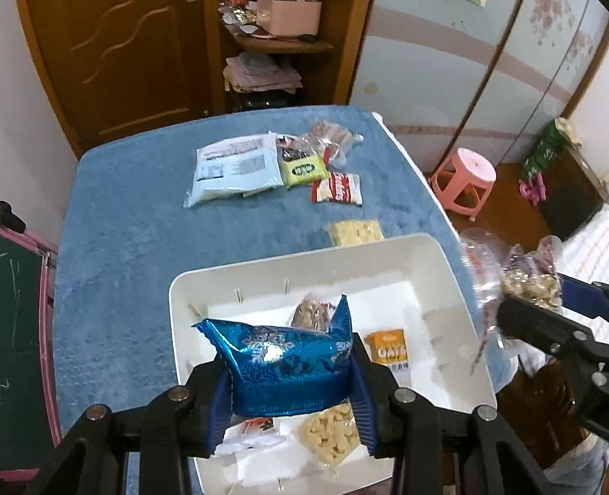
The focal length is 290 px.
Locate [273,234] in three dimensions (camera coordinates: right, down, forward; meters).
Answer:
(-0.043, -0.018, 0.402)

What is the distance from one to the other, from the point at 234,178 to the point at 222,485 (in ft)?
1.308

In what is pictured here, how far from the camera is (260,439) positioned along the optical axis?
0.244m

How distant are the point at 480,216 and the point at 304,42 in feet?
4.329

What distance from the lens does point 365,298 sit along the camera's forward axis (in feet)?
1.202

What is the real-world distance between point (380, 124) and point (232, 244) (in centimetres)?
44.5

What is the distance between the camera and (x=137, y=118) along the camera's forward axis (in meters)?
1.223

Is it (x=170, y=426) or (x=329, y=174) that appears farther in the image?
(x=329, y=174)

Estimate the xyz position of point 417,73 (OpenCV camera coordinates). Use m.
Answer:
(0.449, -0.688, 0.905)

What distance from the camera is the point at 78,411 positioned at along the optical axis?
0.757 feet

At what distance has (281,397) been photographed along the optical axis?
8.9cm

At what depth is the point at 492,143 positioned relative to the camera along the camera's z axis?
148.2 cm

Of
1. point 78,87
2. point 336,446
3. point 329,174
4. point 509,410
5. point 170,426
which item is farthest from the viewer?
point 78,87

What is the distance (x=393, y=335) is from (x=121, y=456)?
1.058 feet

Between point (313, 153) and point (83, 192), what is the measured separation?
43.0cm

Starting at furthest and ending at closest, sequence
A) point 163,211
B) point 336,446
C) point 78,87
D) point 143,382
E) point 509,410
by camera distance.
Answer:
point 78,87 > point 509,410 > point 163,211 > point 143,382 > point 336,446

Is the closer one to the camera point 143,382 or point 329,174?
point 143,382

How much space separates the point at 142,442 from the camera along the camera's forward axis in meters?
0.048

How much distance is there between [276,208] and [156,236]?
18.5cm

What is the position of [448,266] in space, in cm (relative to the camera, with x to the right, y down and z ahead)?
(17.1, 2.0, 30.9)

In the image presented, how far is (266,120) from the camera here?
21.52 inches

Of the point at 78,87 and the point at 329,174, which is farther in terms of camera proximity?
the point at 78,87

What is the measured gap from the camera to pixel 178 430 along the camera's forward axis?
57 millimetres
